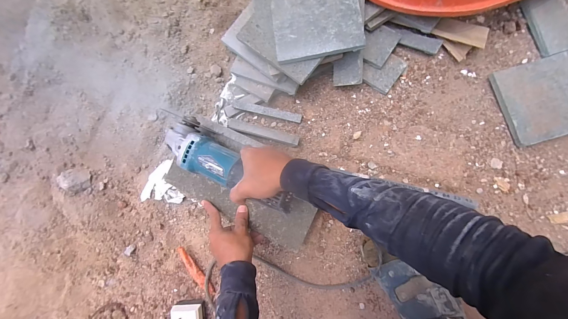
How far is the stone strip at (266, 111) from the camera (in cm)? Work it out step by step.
Edges: (231, 103), (302, 119)
True size ≈ 15.3 cm
Apparent size = √((302 - 231)² + (119 - 103)²) = 73 px
Focal length ≈ 240 px
Distance = focal length · true size / apparent size = 240 · 15.3 / 73 = 50.3 cm
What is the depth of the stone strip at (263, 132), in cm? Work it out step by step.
Edges: (227, 123), (298, 142)
True size ≈ 15.5 cm
Apparent size = √((298 - 227)² + (142 - 123)²) = 73 px
Distance = focal length · true size / apparent size = 240 · 15.5 / 73 = 51.0 cm
